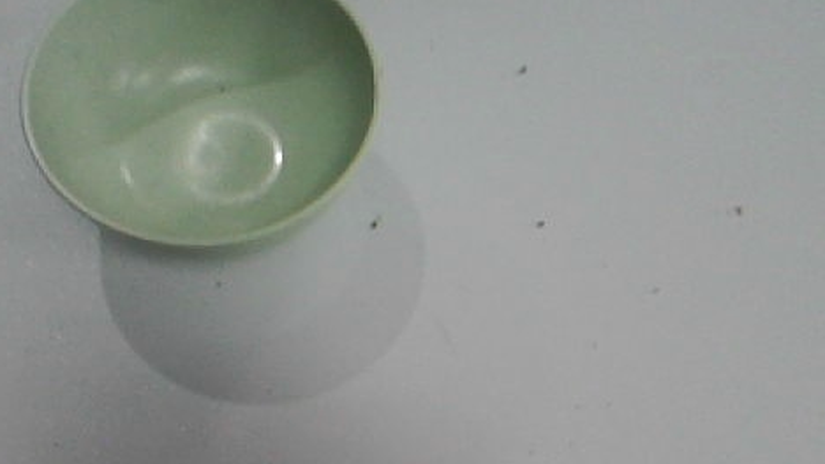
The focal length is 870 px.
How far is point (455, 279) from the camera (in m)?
0.368
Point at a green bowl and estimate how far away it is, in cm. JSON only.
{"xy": [201, 90], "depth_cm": 40.0}
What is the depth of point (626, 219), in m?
0.380
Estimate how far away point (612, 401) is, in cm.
35.0
